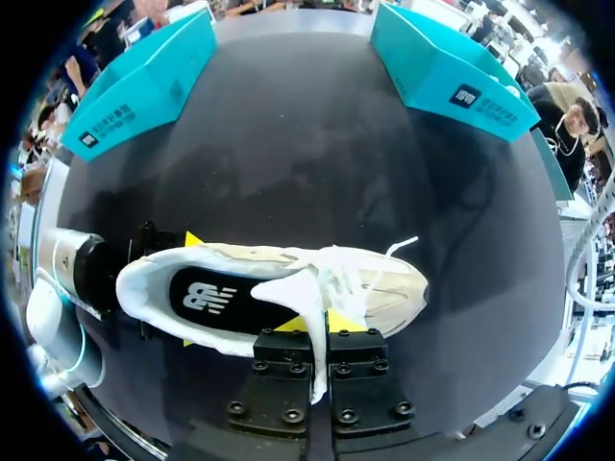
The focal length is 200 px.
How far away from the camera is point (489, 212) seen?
265 millimetres

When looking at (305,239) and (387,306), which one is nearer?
(387,306)

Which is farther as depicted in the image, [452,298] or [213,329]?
[452,298]

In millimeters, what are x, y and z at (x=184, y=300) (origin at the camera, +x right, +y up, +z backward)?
(-142, -66, -167)

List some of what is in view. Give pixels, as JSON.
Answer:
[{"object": "raised tongue", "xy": [305, 287]}]

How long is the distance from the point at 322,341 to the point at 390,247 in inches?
7.03

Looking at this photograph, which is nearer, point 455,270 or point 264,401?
point 264,401

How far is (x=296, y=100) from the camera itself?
0.884 ft

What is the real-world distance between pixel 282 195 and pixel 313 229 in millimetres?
56

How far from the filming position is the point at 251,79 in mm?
275

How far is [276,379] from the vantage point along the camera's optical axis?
0.061m

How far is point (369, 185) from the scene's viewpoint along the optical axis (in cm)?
25.1

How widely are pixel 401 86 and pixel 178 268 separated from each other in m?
0.443

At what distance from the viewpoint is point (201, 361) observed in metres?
0.192

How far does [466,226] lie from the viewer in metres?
0.254

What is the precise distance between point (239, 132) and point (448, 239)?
339 mm

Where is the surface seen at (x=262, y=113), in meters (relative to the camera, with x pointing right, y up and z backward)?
(-0.090, 0.188, -0.260)

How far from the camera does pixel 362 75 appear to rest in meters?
0.295
